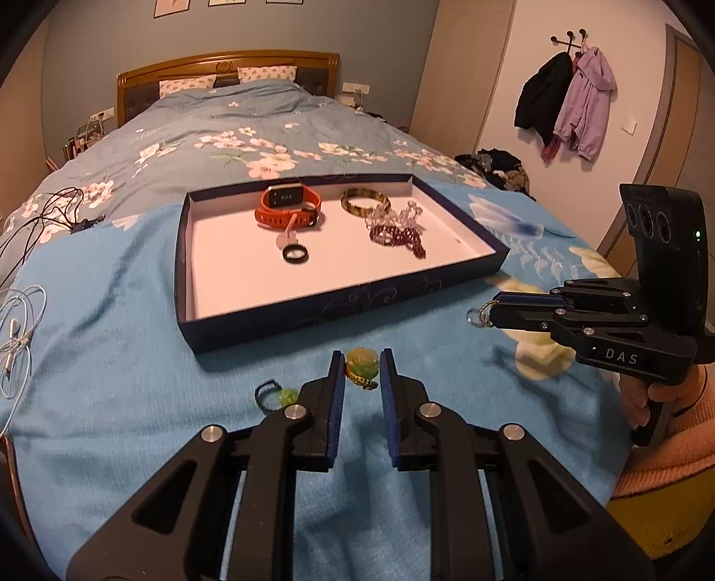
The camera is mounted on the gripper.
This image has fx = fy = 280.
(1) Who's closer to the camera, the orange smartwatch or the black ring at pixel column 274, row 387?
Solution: The black ring.
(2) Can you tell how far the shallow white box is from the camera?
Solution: About 19.9 cm.
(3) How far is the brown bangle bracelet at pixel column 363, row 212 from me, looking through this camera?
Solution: About 30.2 cm.
